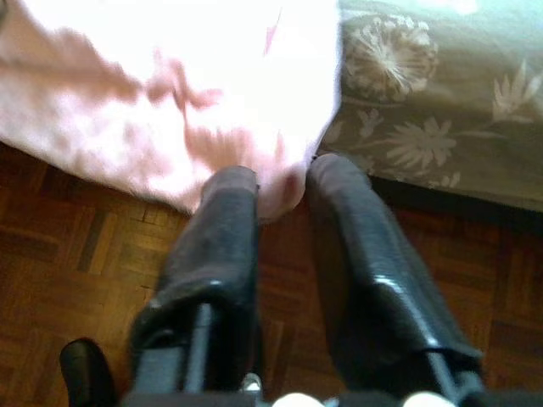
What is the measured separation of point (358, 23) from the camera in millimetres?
316

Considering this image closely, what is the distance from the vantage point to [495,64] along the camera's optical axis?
1.052 feet

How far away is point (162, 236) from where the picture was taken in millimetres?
677

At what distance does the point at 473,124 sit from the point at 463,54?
0.270 ft

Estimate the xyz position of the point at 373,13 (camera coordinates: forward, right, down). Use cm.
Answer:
(31.3, 9.8, -17.4)

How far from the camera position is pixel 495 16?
0.31 m

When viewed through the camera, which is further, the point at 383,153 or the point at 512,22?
the point at 383,153

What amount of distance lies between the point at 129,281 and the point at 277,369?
1.101ft

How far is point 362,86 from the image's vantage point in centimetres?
34.8

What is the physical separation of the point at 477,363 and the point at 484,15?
14.27 inches

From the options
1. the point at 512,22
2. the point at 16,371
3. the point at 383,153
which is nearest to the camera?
the point at 512,22

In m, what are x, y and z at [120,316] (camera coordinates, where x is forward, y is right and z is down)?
(0.651, -0.285, 0.225)

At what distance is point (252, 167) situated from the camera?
105 millimetres

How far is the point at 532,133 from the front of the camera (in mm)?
362

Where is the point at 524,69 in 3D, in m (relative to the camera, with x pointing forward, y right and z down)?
(0.321, 0.245, -0.125)

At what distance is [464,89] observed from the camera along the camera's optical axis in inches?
13.17

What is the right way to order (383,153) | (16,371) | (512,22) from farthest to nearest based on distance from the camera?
1. (16,371)
2. (383,153)
3. (512,22)

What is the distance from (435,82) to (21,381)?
0.84 m

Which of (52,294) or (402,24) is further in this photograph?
(52,294)

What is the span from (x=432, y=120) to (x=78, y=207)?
26.16 inches

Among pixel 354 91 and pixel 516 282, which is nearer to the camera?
pixel 354 91

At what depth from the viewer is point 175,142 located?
0.13m

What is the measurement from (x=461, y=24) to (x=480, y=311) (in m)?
0.60
